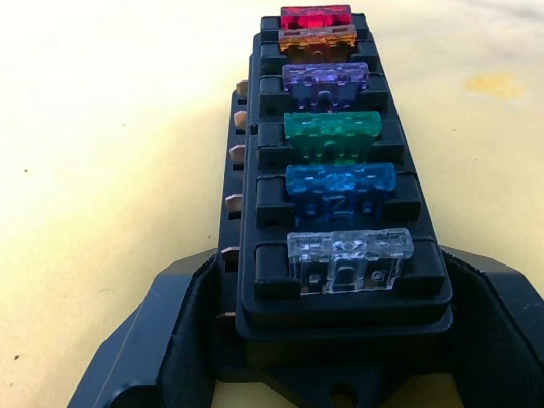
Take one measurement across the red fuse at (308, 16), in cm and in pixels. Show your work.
Physical size ≈ 2.2 cm
Edges: (280, 18), (350, 15)
Apparent size = √((350 - 280)² + (18 - 15)²) = 70 px
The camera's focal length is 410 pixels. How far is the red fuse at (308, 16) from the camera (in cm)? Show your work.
Depth = focal length × physical size / apparent size = 410 × 2.2 / 70 = 12.9 cm
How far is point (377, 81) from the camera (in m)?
0.112
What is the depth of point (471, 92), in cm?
15.6
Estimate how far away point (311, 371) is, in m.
0.077
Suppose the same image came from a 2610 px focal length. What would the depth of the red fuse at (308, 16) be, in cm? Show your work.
Depth = focal length × physical size / apparent size = 2610 × 2.2 / 70 = 82.0 cm
